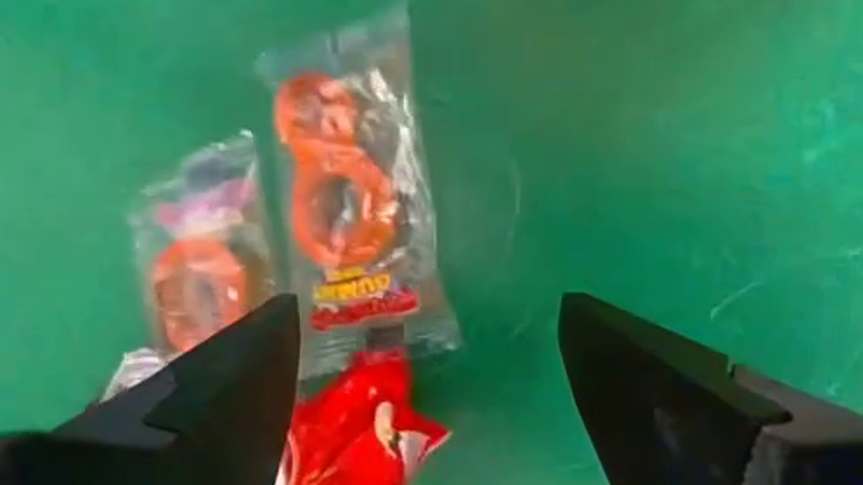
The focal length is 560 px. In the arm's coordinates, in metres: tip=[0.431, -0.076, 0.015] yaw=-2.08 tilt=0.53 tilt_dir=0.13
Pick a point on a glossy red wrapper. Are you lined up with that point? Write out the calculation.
Glossy red wrapper: at (342, 456)
Going straight down, the gripper lands at: (454, 311)
Error right in the image ≈ -0.020 m
Error up in the image ≈ -0.028 m
Image right, in the arm's axes = (cos(yaw), sin(yaw)) = (cos(-2.08), sin(-2.08)) = (-0.487, -0.873)
Image up, in the arm's axes = (-sin(yaw), cos(yaw)) = (0.873, -0.487)
Move = error right × image right + error up × image up = -0.020 × (-0.487, -0.873) + (-0.028) × (0.873, -0.487) = (-0.015, 0.031) m
New position = tip + move = (0.431, -0.076) + (-0.015, 0.031) = (0.416, -0.045) m
Distance to move = √((-0.015)² + 0.031²) = 0.034 m
Lined up (within 0.02 m)? 0.034 ≥ 0.02, so no
